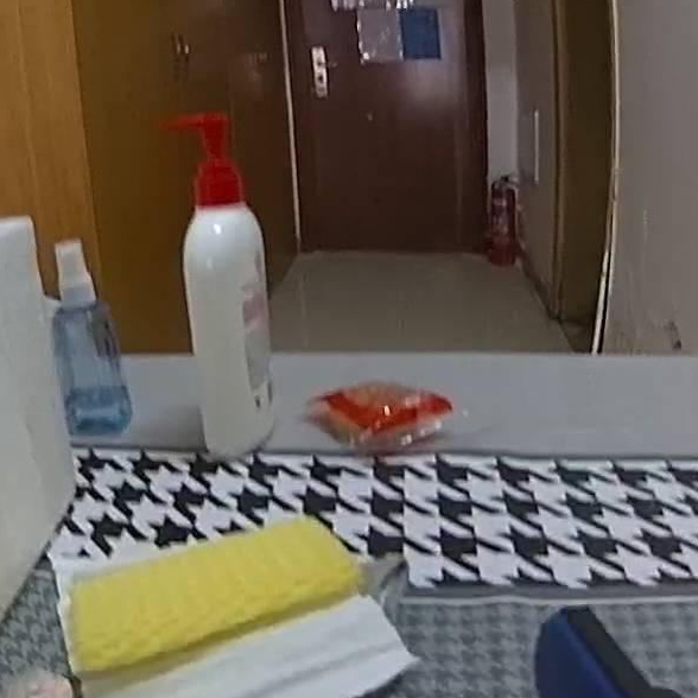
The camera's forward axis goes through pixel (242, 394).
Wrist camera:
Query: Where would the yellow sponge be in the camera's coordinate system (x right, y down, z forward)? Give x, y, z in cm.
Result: [-0.7, 7.0, 27.8]
